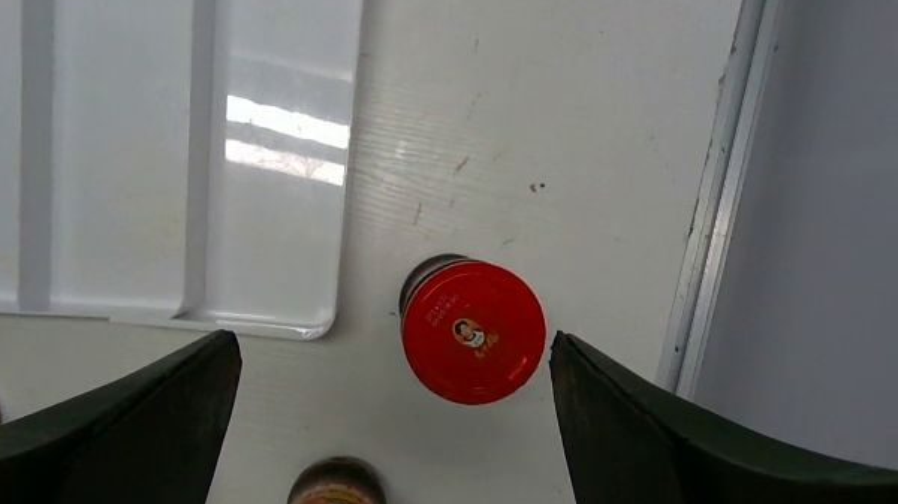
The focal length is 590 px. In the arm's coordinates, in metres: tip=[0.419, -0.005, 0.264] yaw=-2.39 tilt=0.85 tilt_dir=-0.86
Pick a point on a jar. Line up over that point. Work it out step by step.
Jar: at (473, 322)
Spot straight below the gripper: (394, 290)
Error right in the image ~ 0.036 m
Error up in the image ~ -0.007 m
Image right, in the arm's axes = (cos(yaw), sin(yaw)) = (cos(-2.39), sin(-2.39)) = (-0.731, -0.683)
Image up, in the arm's axes = (-sin(yaw), cos(yaw)) = (0.683, -0.731)
Move = error right * image right + error up * image up = 0.036 * (-0.731, -0.683) + (-0.007) * (0.683, -0.731) = (-0.031, -0.019) m
Goal = tip + move = (0.419, -0.005) + (-0.031, -0.019) = (0.388, -0.024) m
Distance to move = sqrt((-0.031)**2 + (-0.019)**2) = 0.036 m
Lined up before moving (within 0.02 m)? 0.036 >= 0.02, so no
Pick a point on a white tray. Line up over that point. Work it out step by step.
White tray: at (147, 68)
Spot straight below the gripper: (394, 290)
Error right in the image ~ -0.160 m
Error up in the image ~ 0.143 m
Image right, in the arm's axes = (cos(yaw), sin(yaw)) = (cos(-2.39), sin(-2.39)) = (-0.731, -0.683)
Image up, in the arm's axes = (-sin(yaw), cos(yaw)) = (0.683, -0.731)
Move = error right * image right + error up * image up = -0.160 * (-0.731, -0.683) + 0.143 * (0.683, -0.731) = (0.215, 0.005) m
Goal = tip + move = (0.419, -0.005) + (0.215, 0.005) = (0.634, 0.000) m
Distance to move = sqrt(0.215**2 + 0.005**2) = 0.215 m
Lined up before moving (within 0.02 m)? 0.215 >= 0.02, so no
